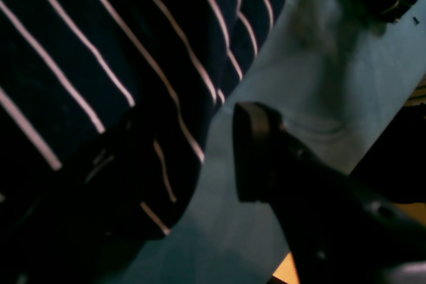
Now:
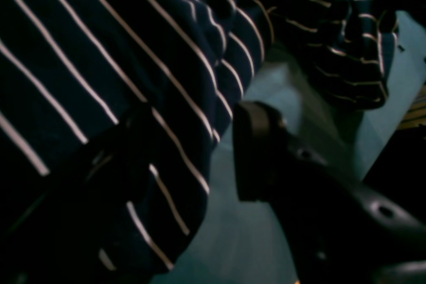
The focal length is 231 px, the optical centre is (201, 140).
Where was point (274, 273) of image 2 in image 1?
[270, 243]
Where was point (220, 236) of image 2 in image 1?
[218, 207]
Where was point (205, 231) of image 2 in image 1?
[204, 202]
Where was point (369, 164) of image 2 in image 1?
[371, 141]
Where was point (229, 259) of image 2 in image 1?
[227, 229]
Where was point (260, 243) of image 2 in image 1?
[258, 215]
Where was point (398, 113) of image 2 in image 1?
[405, 90]
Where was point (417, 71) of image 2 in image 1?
out of view
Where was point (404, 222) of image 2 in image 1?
on the gripper
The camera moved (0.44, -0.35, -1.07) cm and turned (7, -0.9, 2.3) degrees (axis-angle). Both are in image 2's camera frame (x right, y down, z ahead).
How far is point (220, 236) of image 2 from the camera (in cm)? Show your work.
In image 1: (218, 207)
Lens distortion: small
With the camera's turn undone = (218, 207) rotated by (-7, 0.9, -2.3) degrees = (226, 238)
Parallax in x = 226 - 220 = 6 px, too small to triangulate
Estimated depth ≈ 19.2 cm
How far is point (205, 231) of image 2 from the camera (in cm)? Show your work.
In image 1: (204, 202)
Lens distortion: small
With the camera's turn undone = (204, 202) rotated by (-7, 0.9, -2.3) degrees = (211, 233)
Parallax in x = 211 - 205 = 6 px, too small to triangulate
Estimated depth ≈ 18.7 cm
